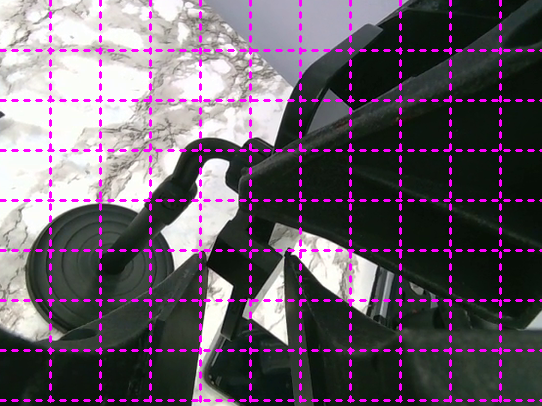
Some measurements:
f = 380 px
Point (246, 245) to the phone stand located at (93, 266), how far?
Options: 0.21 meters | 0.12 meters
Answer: 0.21 meters
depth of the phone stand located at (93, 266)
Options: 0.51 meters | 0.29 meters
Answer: 0.29 meters
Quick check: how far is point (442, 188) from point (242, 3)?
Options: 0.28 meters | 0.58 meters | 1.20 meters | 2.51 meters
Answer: 0.58 meters
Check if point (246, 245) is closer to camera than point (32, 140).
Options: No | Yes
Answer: Yes
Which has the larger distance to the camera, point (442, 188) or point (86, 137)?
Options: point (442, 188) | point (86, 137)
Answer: point (86, 137)
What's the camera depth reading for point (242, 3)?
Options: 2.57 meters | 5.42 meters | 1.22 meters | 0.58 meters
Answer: 0.58 meters
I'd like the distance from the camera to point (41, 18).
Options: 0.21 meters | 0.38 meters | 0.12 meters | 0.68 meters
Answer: 0.38 meters
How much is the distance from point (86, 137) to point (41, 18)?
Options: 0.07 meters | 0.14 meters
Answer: 0.14 meters
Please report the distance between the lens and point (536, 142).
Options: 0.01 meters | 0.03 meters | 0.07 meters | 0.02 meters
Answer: 0.07 meters
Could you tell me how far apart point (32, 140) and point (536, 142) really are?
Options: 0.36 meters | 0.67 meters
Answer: 0.36 meters
